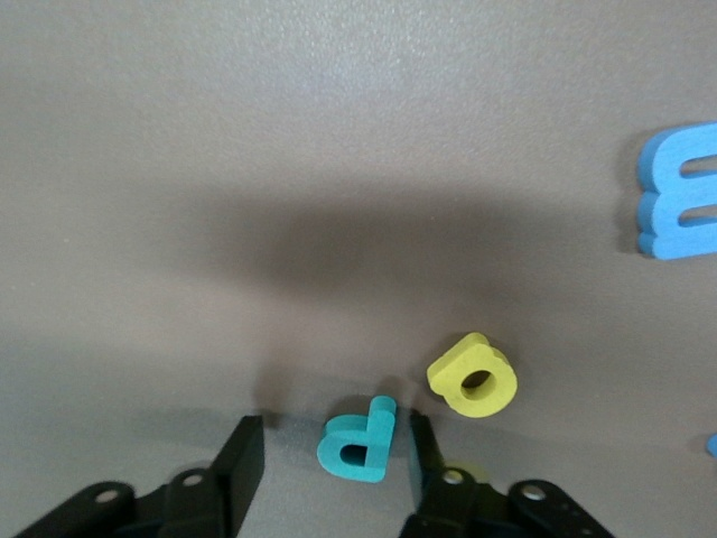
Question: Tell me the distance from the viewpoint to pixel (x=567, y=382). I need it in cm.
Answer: It's 14.7 cm away.

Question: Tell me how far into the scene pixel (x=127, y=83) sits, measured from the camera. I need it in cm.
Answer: Roughly 12.3 cm from the viewpoint.

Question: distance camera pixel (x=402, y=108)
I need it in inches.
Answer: 4.8 in from the camera.

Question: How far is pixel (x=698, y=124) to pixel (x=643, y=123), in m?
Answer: Approximately 0.013 m.

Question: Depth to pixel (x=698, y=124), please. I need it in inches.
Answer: That's 4.6 in.

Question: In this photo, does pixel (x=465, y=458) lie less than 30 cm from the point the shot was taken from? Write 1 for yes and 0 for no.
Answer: 1

